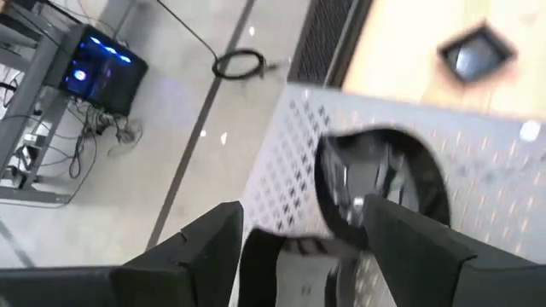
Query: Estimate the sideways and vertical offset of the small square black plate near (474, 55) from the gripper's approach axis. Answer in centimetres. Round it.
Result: right: 24 / up: 6
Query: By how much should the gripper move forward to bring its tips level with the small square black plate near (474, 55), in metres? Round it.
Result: 0.27
